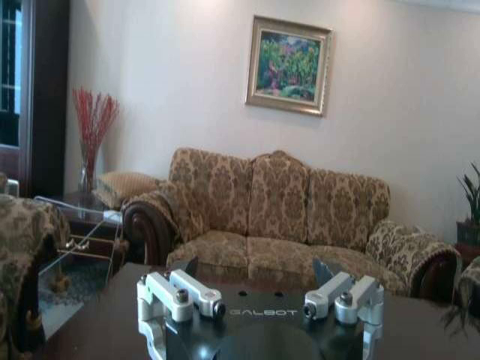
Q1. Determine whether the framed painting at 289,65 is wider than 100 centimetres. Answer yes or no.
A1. no

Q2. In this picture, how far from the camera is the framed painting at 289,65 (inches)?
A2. The depth is 93.8 inches.

